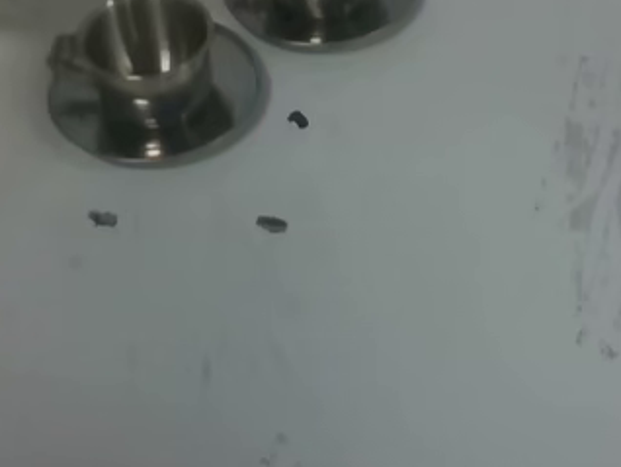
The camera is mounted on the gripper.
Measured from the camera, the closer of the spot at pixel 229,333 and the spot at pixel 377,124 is the spot at pixel 229,333.
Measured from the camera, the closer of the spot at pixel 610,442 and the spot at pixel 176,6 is the spot at pixel 610,442.
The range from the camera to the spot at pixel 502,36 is 554 mm.
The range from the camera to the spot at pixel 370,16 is 555 mm.
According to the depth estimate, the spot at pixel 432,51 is 551 mm from the camera.
